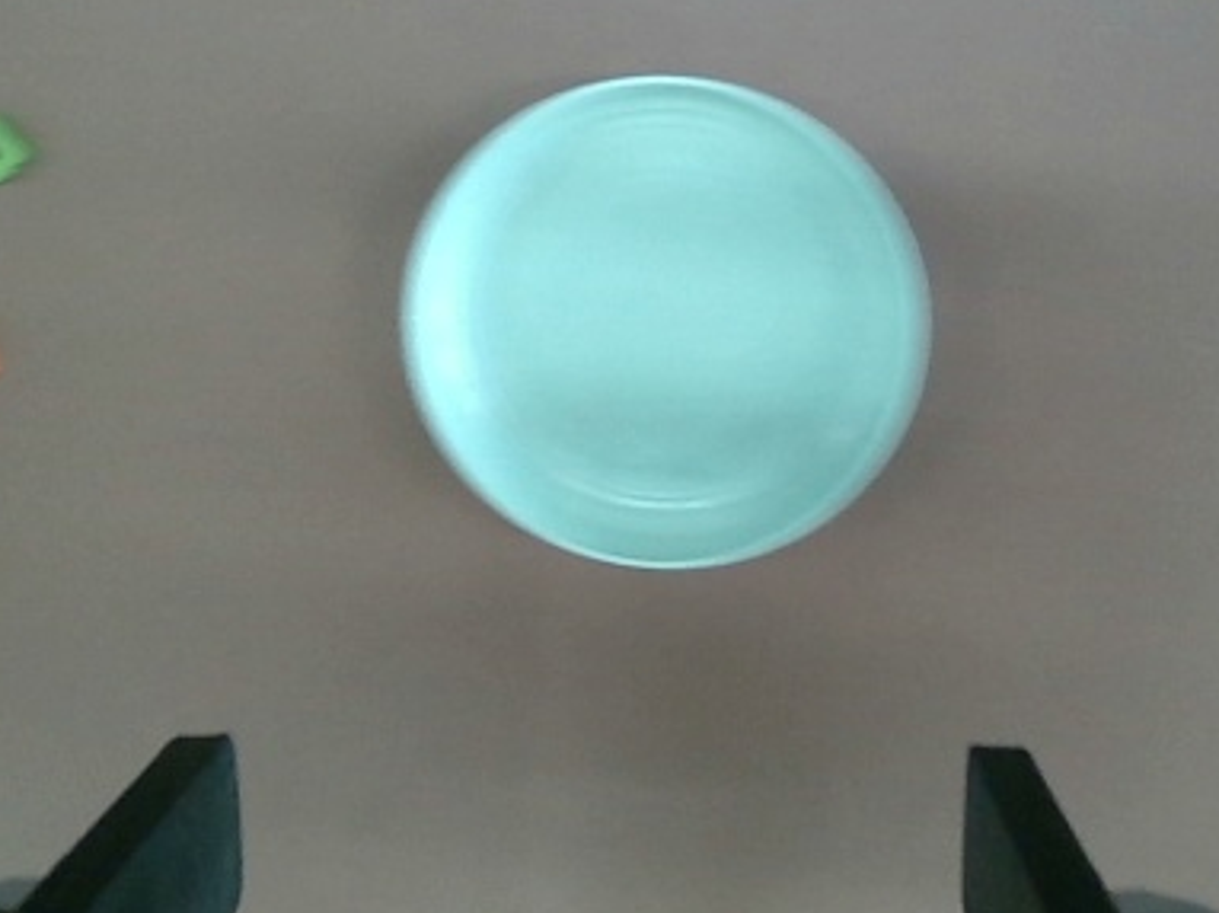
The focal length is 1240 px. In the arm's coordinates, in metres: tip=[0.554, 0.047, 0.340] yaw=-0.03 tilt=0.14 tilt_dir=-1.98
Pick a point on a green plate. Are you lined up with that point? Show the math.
Green plate: at (665, 317)
Spot straight below the gripper: (701, 266)
Gap right in the image ≈ -0.014 m
Gap up in the image ≈ -0.021 m
Image right, in the arm's axes = (cos(yaw), sin(yaw)) = (cos(-0.03), sin(-0.03)) = (1.000, -0.030)
Image up, in the arm's axes = (-sin(yaw), cos(yaw)) = (0.030, 1.000)
Move = gap right * image right + gap up * image up = -0.014 * (1.000, -0.030) + (-0.021) * (0.030, 1.000) = (-0.015, -0.021) m
New position = tip + move = (0.554, 0.047) + (-0.015, -0.021) = (0.539, 0.026) m
Length of the move = sqrt((-0.015)^2 + (-0.021)^2) = 0.026 m
Lined up (within 0.02 m)? 0.026 >= 0.02, so no
